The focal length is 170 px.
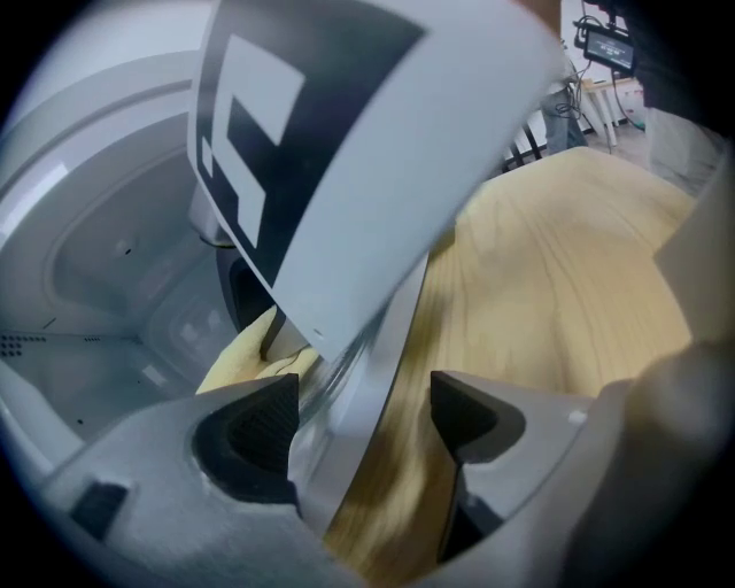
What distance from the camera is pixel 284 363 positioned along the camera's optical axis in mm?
131

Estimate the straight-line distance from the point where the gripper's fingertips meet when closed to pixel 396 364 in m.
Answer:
0.014

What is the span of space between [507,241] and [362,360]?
0.609ft

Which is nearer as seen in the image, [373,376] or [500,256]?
[373,376]

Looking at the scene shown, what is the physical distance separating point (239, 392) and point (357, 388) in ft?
0.231

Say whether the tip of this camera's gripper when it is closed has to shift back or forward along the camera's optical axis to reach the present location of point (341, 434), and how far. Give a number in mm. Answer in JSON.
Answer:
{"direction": "back", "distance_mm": 29}

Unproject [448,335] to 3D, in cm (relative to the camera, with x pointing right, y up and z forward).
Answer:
(6.4, -3.5, 12.8)

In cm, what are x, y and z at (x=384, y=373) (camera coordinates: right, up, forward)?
(1.1, -5.5, 10.8)

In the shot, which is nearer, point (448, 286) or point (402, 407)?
point (402, 407)

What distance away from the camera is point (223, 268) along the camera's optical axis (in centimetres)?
11.5

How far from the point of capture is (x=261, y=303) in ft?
0.453

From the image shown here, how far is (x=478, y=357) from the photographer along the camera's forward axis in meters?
0.103

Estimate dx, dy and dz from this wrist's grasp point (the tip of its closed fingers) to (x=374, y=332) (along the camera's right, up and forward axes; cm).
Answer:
(-0.3, 2.5, 0.6)

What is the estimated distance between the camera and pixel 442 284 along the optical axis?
0.545 ft

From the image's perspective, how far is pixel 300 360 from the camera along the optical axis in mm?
125

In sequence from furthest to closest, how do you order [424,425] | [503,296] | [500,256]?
[500,256] > [503,296] > [424,425]

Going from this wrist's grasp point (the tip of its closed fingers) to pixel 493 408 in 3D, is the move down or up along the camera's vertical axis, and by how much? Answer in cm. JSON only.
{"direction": "up", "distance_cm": 2.4}

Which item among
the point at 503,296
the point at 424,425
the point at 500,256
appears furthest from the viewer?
the point at 500,256

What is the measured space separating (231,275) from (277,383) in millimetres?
107

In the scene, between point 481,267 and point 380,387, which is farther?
point 481,267

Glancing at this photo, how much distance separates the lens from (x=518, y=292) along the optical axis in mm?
112

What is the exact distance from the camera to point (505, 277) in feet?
0.420

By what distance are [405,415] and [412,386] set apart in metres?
0.021

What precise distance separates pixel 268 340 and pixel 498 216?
0.960 ft

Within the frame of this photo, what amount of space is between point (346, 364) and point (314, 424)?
4.1cm

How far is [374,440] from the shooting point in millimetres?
99

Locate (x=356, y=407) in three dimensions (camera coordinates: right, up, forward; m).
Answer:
(-0.007, -0.069, 0.092)
